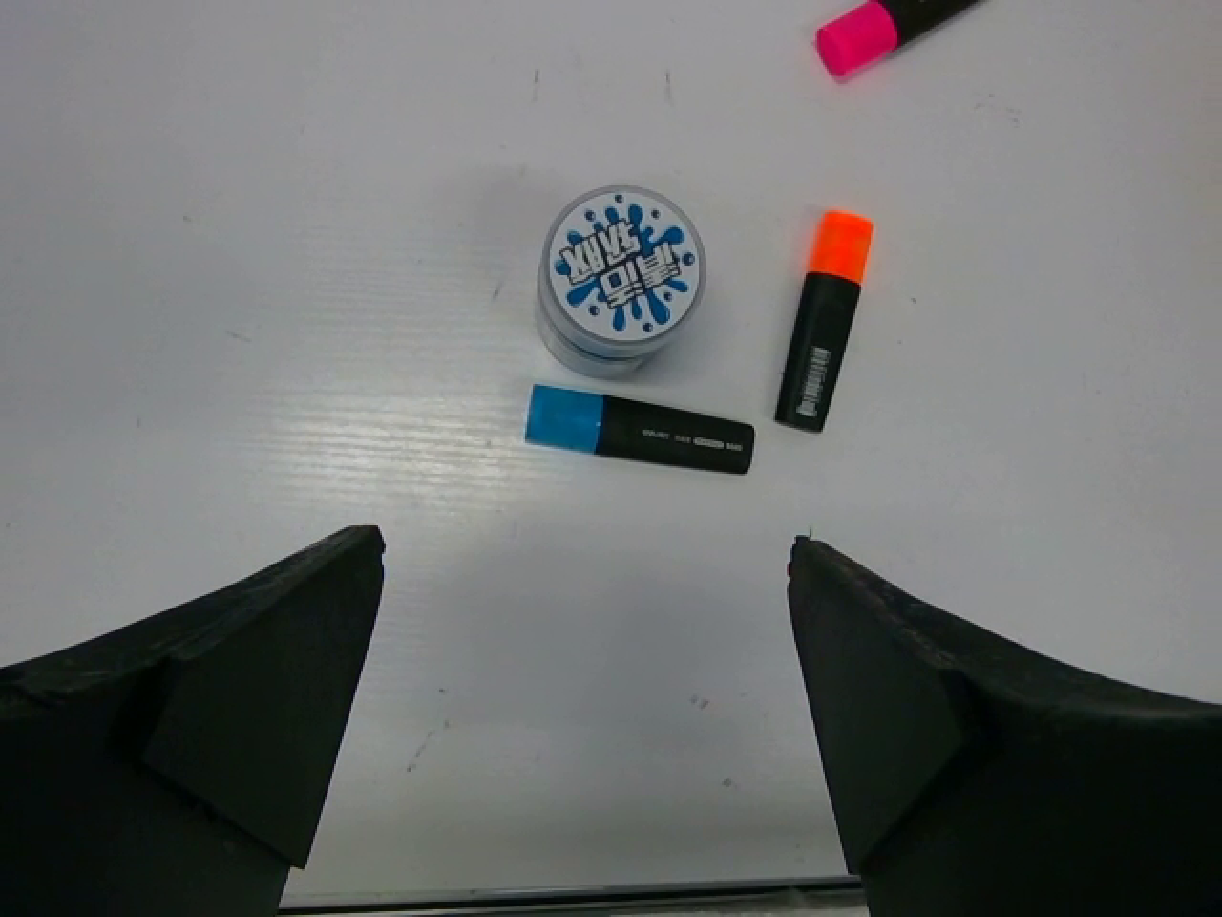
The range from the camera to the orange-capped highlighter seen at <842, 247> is 352 mm.
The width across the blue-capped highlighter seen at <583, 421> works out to 25 mm.
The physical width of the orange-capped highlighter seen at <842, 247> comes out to 25 mm.
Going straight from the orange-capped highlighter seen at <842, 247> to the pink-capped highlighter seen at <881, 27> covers 112 mm.
